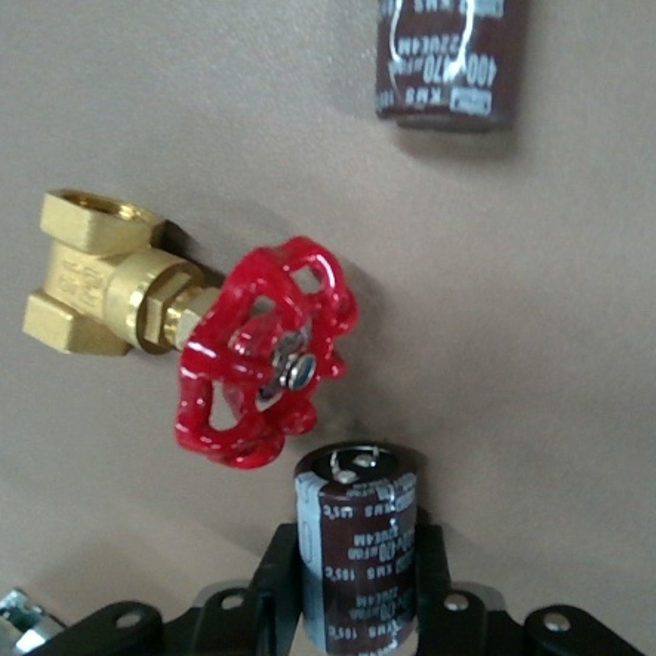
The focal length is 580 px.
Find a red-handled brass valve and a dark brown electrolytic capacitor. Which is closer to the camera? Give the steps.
Red-handled brass valve: at (264, 372), depth ~ 10.8 cm
Dark brown electrolytic capacitor: at (357, 585), depth ~ 13.4 cm
Depths: 10.8 < 13.4
Closer: red-handled brass valve
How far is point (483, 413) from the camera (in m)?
0.149
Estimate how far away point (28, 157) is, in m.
0.144
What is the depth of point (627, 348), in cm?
14.1
